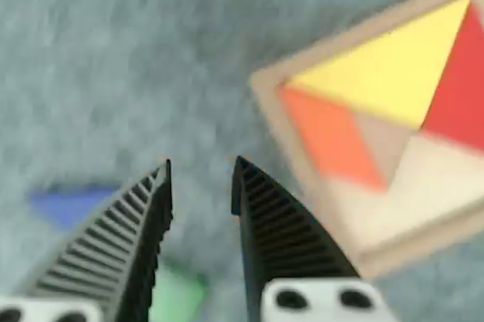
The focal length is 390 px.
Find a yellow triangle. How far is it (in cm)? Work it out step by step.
Position in the image: (387, 77)
Edge pixels: (377, 37), (418, 126)
Span in the image = √((418 - 377)² + (126 - 37)²) = 98 px
Physical span ≈ 4.6 cm
Depth = focal length · physical span / span in the image = 390 · 4.6 / 98 = 18.3 cm
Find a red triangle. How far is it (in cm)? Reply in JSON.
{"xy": [454, 117], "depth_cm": 18.1}
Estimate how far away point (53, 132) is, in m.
0.196
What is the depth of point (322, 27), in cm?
18.9
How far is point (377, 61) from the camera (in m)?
0.180
